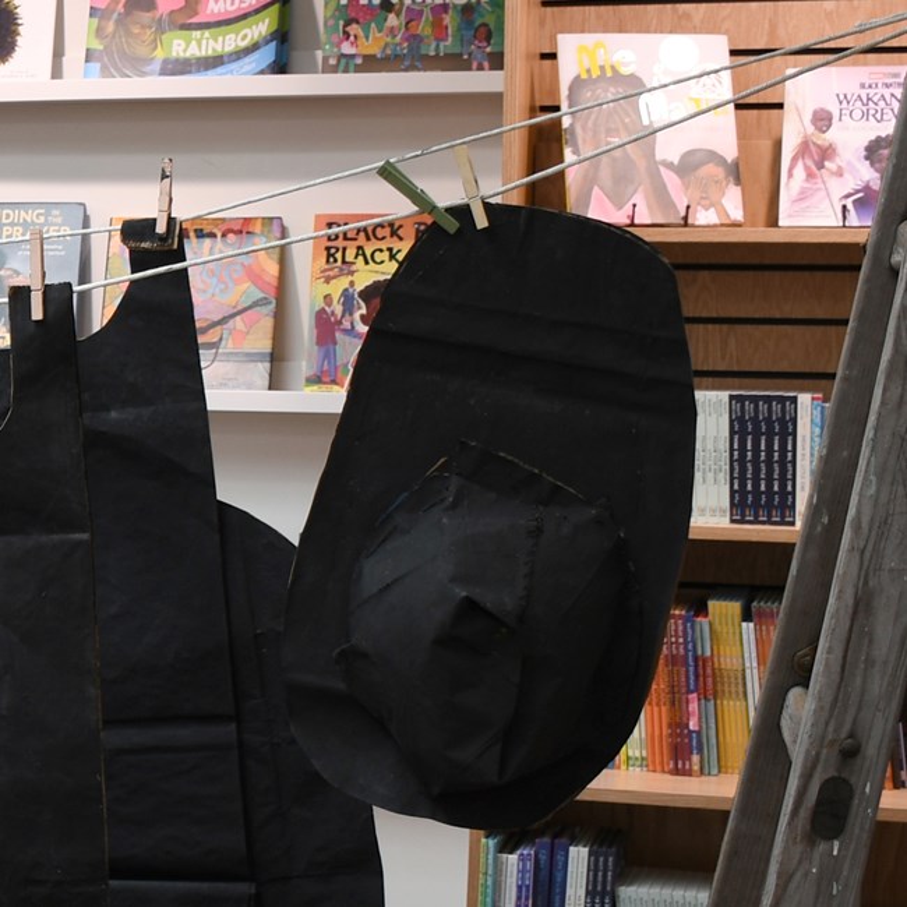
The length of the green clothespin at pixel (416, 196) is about 0.08 metres.
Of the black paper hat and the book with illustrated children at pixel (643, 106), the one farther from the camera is the book with illustrated children.
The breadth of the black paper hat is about 0.29 metres.
